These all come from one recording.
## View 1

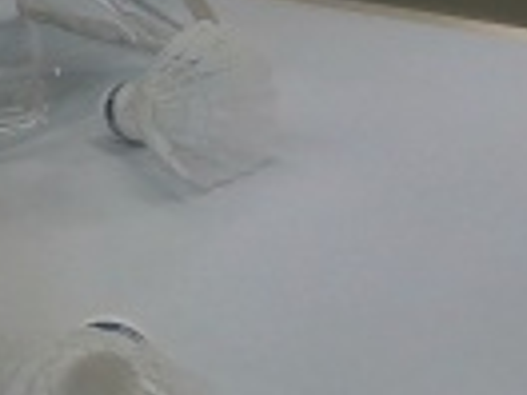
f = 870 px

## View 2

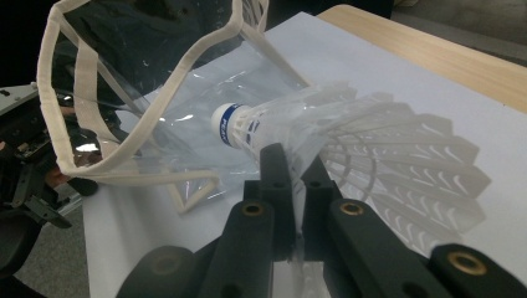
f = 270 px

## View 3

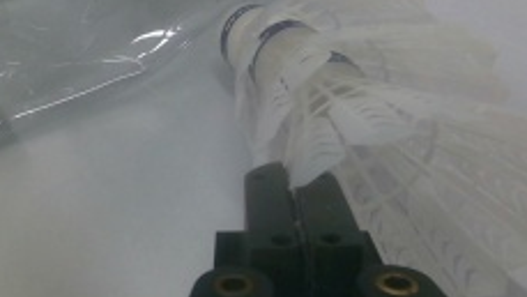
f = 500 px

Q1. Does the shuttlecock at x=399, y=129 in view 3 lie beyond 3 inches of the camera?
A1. Yes

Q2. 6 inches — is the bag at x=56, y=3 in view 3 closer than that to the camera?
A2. No

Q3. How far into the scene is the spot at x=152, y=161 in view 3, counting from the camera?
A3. Around 6.8 inches

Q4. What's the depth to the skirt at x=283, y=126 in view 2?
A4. Around 5.5 inches

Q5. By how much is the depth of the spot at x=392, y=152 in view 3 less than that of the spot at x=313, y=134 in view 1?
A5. 9.9 inches

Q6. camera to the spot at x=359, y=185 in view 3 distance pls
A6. Around 5.0 inches

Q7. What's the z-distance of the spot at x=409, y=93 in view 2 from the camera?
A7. Around 14.0 inches

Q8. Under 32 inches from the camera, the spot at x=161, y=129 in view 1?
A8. Yes

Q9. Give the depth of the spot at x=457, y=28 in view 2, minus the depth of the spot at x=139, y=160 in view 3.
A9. 51.1 inches

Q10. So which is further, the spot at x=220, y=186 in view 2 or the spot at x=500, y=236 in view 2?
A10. The spot at x=220, y=186 in view 2

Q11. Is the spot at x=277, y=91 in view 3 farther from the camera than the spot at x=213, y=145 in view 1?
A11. No

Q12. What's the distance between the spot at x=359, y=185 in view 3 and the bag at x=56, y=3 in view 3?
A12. Around 8.3 inches

